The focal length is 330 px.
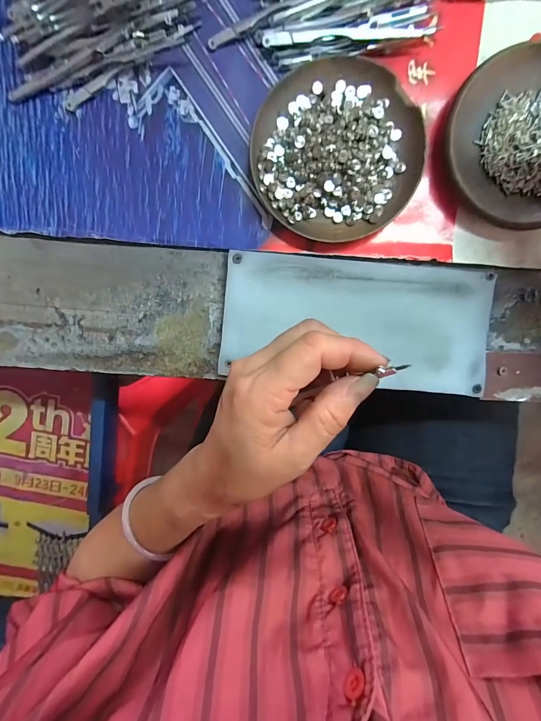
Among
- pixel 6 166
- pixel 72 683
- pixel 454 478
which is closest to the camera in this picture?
pixel 72 683

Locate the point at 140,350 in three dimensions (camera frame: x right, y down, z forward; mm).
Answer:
(-103, -8, 261)

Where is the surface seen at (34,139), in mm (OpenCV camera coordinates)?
(-174, -163, 243)

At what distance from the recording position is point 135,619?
17.9 cm

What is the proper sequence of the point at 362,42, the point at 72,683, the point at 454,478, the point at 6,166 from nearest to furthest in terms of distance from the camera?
the point at 72,683 < the point at 362,42 < the point at 6,166 < the point at 454,478

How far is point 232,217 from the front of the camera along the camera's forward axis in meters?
0.246

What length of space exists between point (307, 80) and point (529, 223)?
0.184m

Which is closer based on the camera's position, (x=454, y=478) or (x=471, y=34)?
(x=471, y=34)

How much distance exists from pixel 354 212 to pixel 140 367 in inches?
7.88

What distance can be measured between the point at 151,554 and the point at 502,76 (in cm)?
41.2

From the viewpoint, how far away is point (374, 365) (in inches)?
6.60

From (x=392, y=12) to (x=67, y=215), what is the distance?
0.264m

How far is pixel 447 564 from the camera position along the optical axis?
212mm

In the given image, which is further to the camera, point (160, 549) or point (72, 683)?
point (160, 549)

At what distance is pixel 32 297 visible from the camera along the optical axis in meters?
0.257

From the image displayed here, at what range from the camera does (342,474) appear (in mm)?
304

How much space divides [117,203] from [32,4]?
0.117 metres

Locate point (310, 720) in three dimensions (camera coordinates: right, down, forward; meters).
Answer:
(0.019, 0.168, 0.154)

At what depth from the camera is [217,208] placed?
0.245 meters

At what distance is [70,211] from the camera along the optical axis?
0.808ft

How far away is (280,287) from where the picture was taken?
0.804 feet

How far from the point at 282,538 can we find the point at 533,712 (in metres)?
0.150
